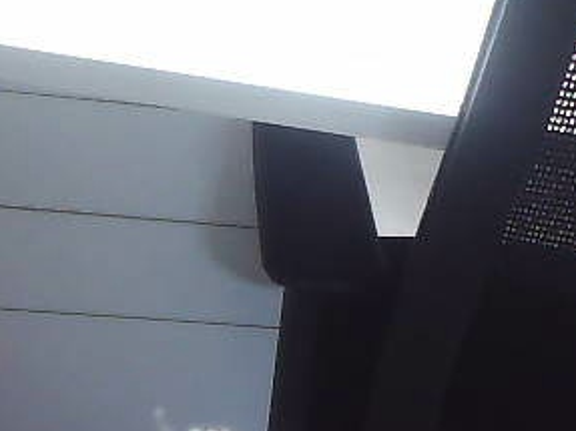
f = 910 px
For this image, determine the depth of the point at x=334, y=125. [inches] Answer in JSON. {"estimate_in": 20.9}
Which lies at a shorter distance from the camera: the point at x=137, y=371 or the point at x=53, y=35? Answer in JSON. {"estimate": "point at x=53, y=35"}
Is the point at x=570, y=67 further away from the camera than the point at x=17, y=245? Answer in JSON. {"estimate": false}
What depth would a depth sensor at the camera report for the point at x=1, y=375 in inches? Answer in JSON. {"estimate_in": 37.7}
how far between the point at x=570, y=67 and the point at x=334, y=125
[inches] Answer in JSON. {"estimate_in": 6.8}
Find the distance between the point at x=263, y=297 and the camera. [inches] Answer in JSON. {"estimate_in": 35.5}
